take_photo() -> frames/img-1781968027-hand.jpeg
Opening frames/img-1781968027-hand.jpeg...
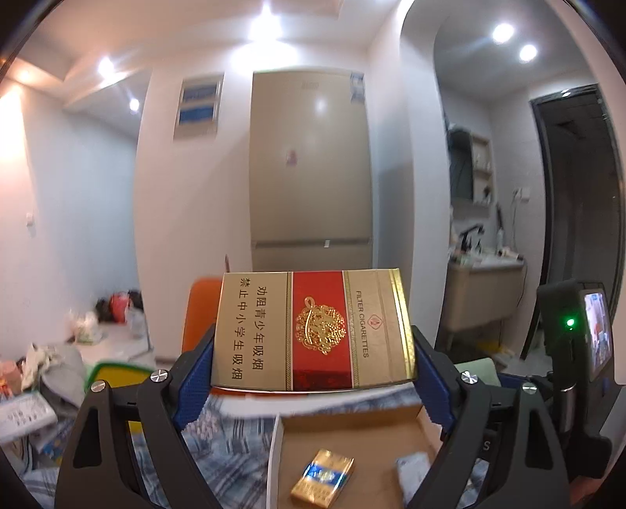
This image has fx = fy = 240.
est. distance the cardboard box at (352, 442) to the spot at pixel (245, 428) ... 0.17 metres
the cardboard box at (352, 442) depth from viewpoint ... 0.29 metres
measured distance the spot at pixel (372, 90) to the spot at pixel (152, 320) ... 2.34 metres
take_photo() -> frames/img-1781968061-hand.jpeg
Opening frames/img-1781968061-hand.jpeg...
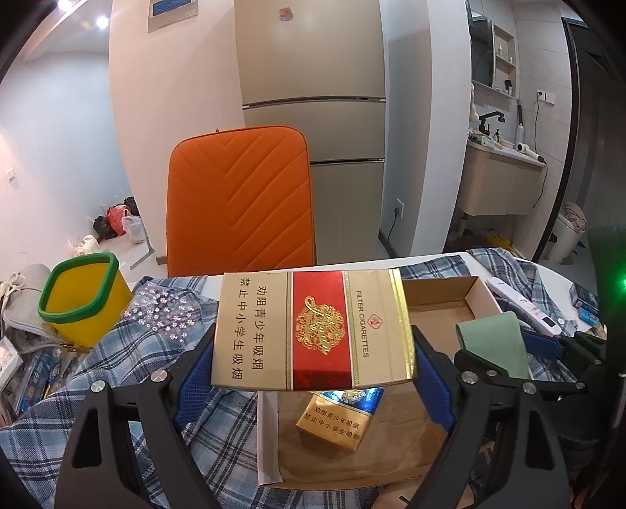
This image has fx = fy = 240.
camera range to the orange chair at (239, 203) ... 0.48 metres
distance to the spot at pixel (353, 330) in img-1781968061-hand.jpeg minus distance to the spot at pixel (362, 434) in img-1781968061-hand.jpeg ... -0.05 metres
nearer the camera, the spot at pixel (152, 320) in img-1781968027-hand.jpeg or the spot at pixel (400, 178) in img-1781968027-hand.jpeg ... The spot at pixel (400, 178) in img-1781968027-hand.jpeg
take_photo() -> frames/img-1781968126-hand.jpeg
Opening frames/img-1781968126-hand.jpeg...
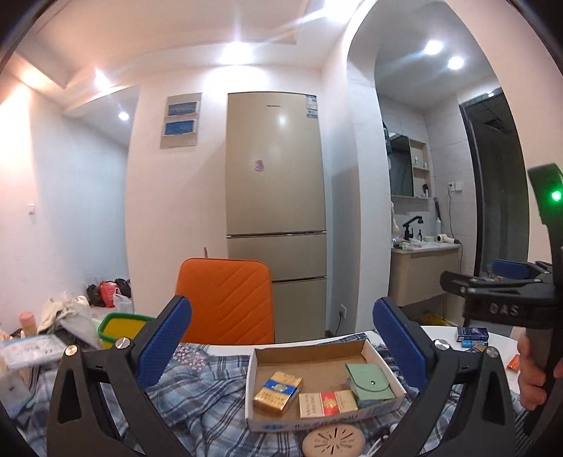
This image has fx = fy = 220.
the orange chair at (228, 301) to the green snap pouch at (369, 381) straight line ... 0.50 metres
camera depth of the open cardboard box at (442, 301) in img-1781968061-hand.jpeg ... 0.26 metres
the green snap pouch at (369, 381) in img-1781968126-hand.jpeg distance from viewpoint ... 0.28 metres
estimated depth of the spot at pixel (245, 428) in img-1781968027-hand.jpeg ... 0.32 metres
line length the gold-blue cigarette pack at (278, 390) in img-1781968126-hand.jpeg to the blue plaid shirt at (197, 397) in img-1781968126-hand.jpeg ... 0.14 metres
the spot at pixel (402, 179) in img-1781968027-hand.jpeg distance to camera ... 1.22 metres
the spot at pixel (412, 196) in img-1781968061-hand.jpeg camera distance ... 1.16 metres
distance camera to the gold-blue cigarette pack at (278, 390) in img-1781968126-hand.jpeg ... 0.29 metres
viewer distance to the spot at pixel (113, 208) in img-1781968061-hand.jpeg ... 1.93 metres
